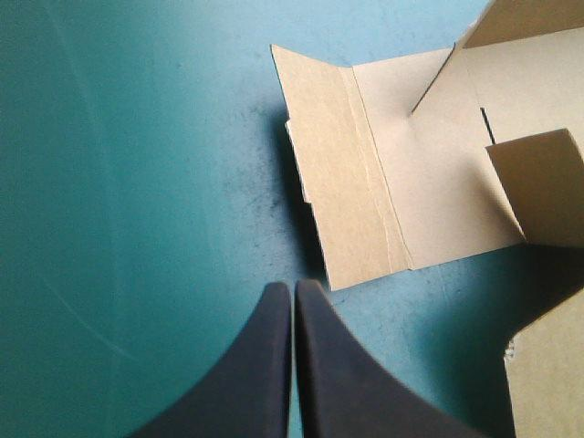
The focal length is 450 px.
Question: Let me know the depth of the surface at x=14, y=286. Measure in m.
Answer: Its depth is about 0.320 m.

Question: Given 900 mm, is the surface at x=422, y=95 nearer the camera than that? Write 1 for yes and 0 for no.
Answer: 1

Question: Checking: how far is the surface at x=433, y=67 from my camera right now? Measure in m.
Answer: 0.389 m or so.

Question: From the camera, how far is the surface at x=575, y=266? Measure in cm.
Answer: It's roughly 37.3 cm from the lens.

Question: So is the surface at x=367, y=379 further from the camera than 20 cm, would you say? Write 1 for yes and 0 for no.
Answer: 0

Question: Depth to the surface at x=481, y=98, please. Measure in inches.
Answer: Depth: 15.1 in.

